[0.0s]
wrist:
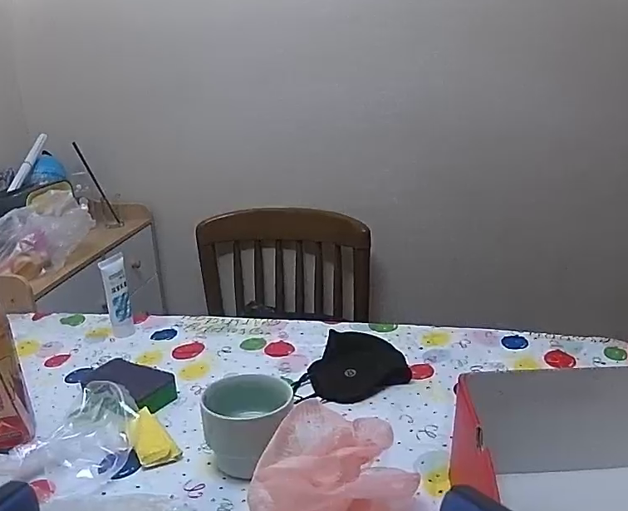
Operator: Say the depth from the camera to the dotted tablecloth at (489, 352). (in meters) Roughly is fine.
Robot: The distance between the lens and the dotted tablecloth at (489, 352) is 0.8 m.
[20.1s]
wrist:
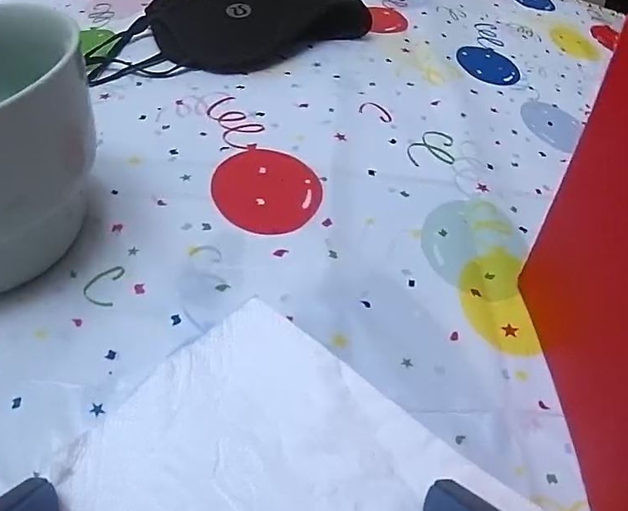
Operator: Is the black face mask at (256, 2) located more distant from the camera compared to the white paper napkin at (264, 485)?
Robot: Yes
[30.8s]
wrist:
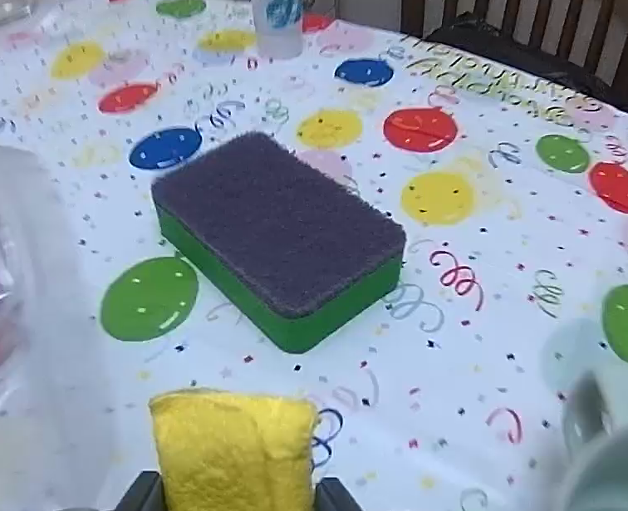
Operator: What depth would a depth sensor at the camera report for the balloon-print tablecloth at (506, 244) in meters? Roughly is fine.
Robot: The z-distance from the camera to the balloon-print tablecloth at (506, 244) is 0.3 m.
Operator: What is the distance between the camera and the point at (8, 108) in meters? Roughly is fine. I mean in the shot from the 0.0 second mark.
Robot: The photo places the point at (8, 108) at a depth of 1.5 m.
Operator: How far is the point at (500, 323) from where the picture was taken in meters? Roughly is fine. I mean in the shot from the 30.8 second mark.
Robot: The range from the camera to the point at (500, 323) is 0.3 m.
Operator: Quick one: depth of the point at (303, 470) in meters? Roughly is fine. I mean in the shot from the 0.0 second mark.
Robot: Measured from the camera, the point at (303, 470) is 0.4 m away.
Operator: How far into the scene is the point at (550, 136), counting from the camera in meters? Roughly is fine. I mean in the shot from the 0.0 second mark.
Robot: The camera is separated from the point at (550, 136) by 1.4 m.
